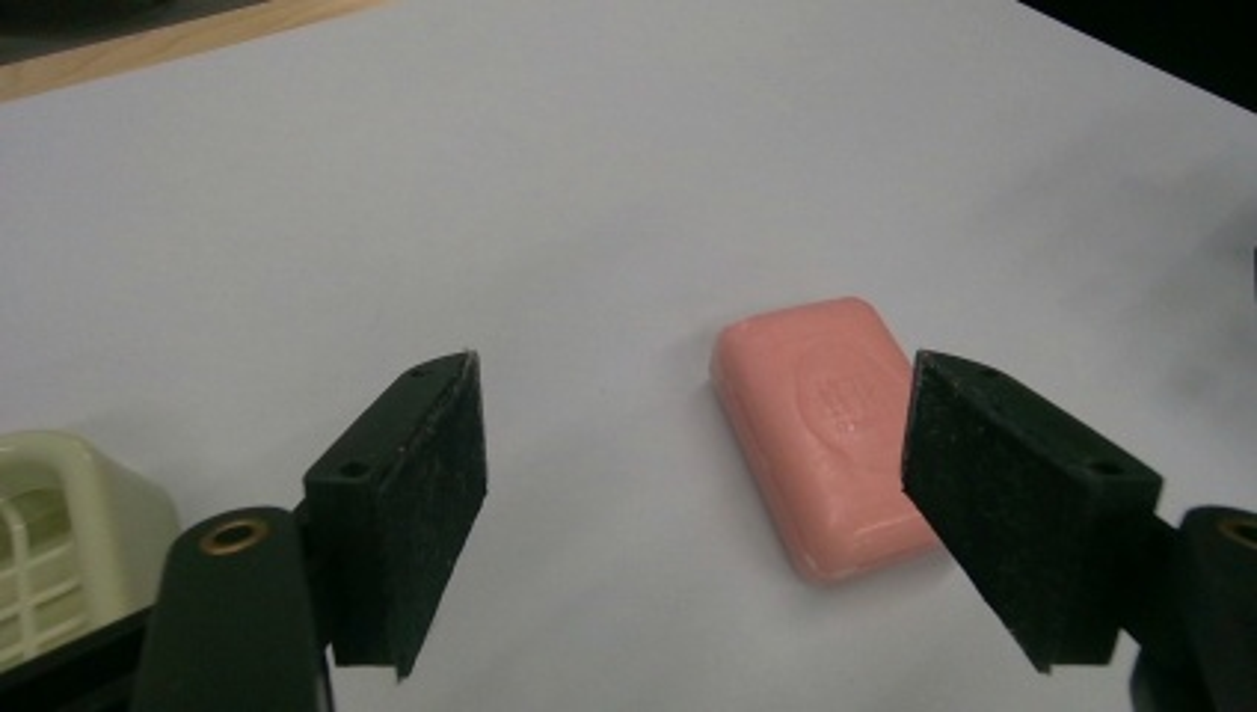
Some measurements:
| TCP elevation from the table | 79 mm |
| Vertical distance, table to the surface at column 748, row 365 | 26 mm |
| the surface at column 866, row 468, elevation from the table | 28 mm |
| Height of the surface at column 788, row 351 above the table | 28 mm |
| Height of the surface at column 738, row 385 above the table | 22 mm |
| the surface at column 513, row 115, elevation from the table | 0 mm |
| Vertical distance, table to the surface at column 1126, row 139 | 0 mm |
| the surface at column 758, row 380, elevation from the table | 26 mm |
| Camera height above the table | 175 mm |
